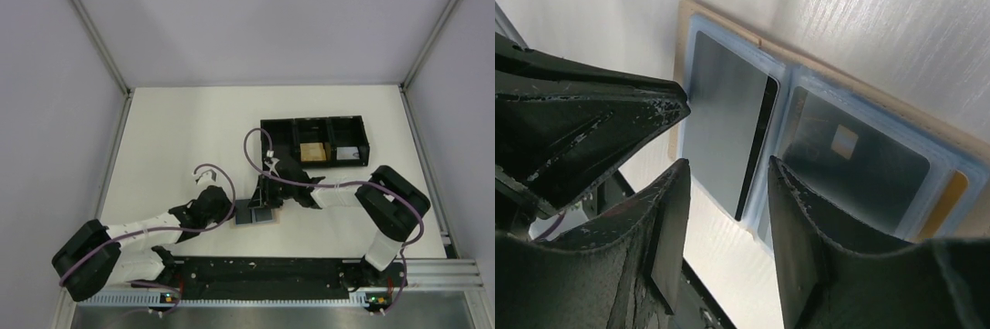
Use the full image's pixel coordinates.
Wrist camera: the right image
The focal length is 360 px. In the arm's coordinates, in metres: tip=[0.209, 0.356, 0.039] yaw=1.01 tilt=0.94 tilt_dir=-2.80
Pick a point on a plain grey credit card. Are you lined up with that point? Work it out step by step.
Plain grey credit card: at (725, 115)
Spot straight below the gripper: (761, 152)
Offset right in the image ≈ -0.025 m
Offset up in the image ≈ 0.010 m
Image right, in the arm's axes = (cos(yaw), sin(yaw)) = (cos(1.01), sin(1.01)) = (0.532, 0.847)
Image up, in the arm's axes = (-sin(yaw), cos(yaw)) = (-0.847, 0.532)
Move = offset right · image right + offset up · image up = -0.025 · (0.532, 0.847) + 0.010 · (-0.847, 0.532) = (-0.022, -0.016) m
Target = tip + move = (0.209, 0.356) + (-0.022, -0.016) = (0.187, 0.340) m
Length of the move = √((-0.022)² + (-0.016)²) = 0.027 m
Lined up (within 0.02 m)? 0.027 ≥ 0.02, so no
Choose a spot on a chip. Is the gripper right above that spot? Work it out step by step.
Chip: at (844, 140)
Spot straight below the gripper: (761, 152)
Offset right in the image ≈ 0.041 m
Offset up in the image ≈ 0.019 m
Image right, in the arm's axes = (cos(yaw), sin(yaw)) = (cos(1.01), sin(1.01)) = (0.532, 0.847)
Image up, in the arm's axes = (-sin(yaw), cos(yaw)) = (-0.847, 0.532)
Move = offset right · image right + offset up · image up = 0.041 · (0.532, 0.847) + 0.019 · (-0.847, 0.532) = (0.006, 0.045) m
Target = tip + move = (0.209, 0.356) + (0.006, 0.045) = (0.215, 0.401) m
Length of the move = √(0.006² + 0.045²) = 0.045 m
Lined up (within 0.02 m)? 0.045 ≥ 0.02, so no
